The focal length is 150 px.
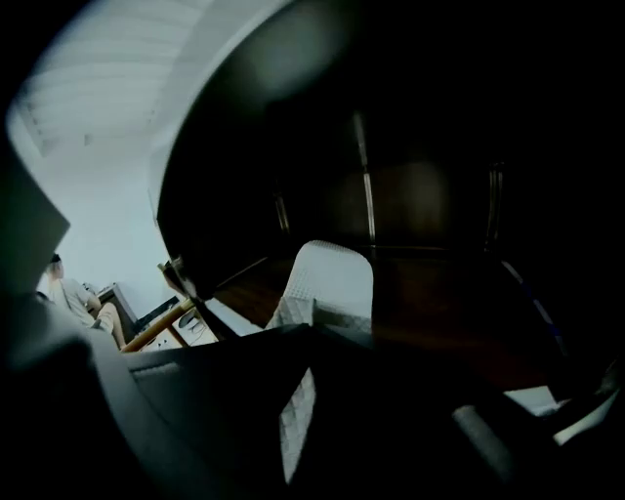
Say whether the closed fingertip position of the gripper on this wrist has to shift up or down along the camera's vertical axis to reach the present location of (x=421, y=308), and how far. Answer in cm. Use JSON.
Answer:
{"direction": "down", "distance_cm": 3.6}

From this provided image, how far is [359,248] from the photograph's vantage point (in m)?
0.48

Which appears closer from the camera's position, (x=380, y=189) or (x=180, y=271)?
(x=180, y=271)

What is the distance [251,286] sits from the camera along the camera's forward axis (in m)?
0.36

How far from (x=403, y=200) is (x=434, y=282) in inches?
9.99

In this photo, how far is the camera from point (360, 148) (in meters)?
0.38

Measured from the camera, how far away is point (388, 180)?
1.241 feet

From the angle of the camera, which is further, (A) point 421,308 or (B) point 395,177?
(B) point 395,177

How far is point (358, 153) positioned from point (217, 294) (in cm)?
57.0

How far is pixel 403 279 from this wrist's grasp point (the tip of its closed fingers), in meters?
0.24

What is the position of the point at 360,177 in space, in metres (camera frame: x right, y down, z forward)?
(0.145, -0.222, 0.414)

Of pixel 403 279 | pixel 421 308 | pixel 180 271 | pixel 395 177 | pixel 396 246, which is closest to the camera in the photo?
pixel 421 308

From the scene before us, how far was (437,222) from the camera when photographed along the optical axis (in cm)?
34.7

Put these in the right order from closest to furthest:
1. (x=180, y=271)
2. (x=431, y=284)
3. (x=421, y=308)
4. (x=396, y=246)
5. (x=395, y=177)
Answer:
(x=421, y=308) < (x=431, y=284) < (x=180, y=271) < (x=395, y=177) < (x=396, y=246)

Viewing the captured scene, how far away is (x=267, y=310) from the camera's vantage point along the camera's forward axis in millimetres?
257

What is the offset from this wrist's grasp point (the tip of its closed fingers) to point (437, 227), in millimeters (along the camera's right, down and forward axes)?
(364, -118, 245)

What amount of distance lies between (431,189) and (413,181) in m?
0.06

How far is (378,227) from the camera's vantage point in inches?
17.39

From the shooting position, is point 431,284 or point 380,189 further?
point 380,189

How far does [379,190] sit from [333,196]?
0.15 metres

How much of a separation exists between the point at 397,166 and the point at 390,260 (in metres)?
0.27

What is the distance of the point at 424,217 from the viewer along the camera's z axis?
14.25 inches

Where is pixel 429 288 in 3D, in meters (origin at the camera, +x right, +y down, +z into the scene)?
(0.207, 0.070, 0.220)

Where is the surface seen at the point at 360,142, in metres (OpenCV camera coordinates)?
(0.140, -0.320, 0.371)

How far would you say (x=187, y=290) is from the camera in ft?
1.07

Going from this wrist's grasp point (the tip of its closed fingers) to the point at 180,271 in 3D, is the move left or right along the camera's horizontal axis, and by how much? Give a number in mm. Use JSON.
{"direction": "left", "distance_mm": 348}

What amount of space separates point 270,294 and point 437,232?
483mm
